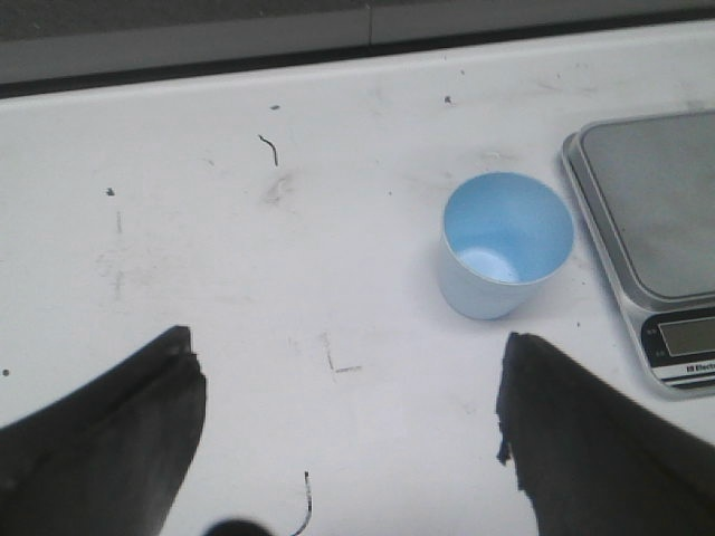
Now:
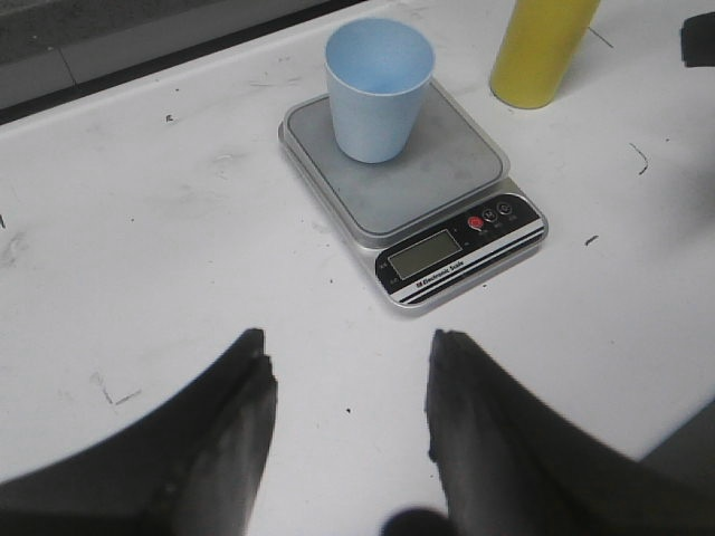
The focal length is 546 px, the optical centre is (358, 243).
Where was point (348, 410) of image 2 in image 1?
hidden
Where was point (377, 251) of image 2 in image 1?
[647, 312]
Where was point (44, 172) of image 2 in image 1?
[322, 122]
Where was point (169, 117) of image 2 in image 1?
[448, 99]
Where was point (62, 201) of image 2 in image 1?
[331, 155]
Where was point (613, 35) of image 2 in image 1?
out of view
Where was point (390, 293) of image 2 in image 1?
[653, 365]
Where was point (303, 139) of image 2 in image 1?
[594, 161]
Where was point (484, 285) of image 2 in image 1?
out of view
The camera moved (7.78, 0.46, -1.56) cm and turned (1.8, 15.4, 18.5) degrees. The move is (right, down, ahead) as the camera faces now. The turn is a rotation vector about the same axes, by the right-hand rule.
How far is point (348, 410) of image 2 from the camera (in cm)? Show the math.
In image 1: hidden, so can't triangulate
Estimated depth: about 36.2 cm
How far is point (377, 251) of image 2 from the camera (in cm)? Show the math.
In image 1: (647, 312)
Lens distortion: small
Corrected for the turn = (647, 312) rotated by (-1.8, -15.4, -18.5) degrees = (490, 258)
Disparity in x = 490 - 377 = 113 px
Pixels from centre = 490 - 358 = 132 px
Depth = (focal length * move right - pixels from centre * move ahead) / disparity = (546 * 7.78 - 132 * (-1.56)) / 113 = (4247.88 - (-205.92)) / 113 = 4453.8 / 113 = 39.4 cm
